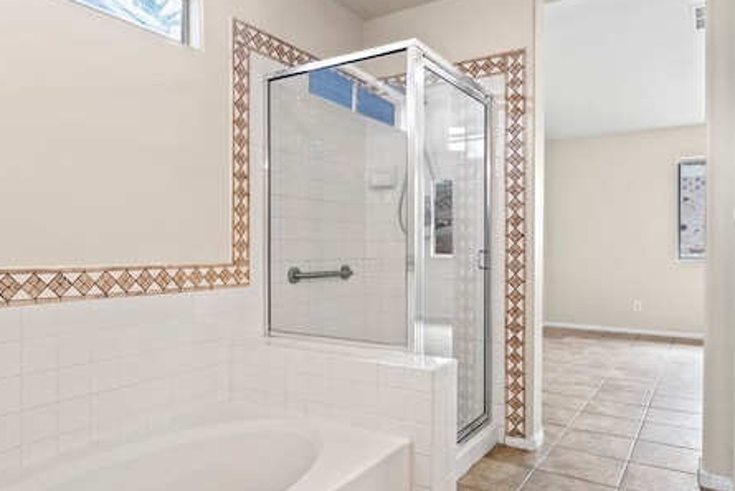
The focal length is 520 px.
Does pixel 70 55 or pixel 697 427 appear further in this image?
pixel 697 427

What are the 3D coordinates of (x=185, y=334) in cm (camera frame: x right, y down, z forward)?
(-79, 38, 227)

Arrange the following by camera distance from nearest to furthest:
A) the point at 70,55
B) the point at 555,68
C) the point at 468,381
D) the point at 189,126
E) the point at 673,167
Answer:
the point at 70,55, the point at 189,126, the point at 468,381, the point at 555,68, the point at 673,167

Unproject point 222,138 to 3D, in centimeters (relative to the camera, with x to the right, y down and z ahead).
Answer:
(-68, -50, 243)

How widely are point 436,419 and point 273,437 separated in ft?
2.17

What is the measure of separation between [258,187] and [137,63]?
0.80 meters

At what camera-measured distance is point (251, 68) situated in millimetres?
2573

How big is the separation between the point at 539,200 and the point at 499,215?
229 millimetres

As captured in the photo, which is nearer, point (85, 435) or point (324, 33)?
point (85, 435)

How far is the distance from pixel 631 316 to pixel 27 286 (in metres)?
6.55

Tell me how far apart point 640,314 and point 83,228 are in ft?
21.0

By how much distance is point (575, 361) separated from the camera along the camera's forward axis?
16.8 ft

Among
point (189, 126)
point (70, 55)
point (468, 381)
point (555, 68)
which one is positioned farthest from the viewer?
point (555, 68)

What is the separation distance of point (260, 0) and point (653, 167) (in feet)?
18.1

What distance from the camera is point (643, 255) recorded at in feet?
21.1

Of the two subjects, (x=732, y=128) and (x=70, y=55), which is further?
(x=732, y=128)

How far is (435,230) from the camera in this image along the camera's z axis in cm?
247

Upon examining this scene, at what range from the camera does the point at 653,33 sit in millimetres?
3863

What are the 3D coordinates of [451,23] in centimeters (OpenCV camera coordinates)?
(50, -131, 309)

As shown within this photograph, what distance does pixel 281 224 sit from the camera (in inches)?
106

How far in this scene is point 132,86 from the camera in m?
2.04

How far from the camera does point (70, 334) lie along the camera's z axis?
6.08 feet

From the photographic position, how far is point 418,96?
7.61ft
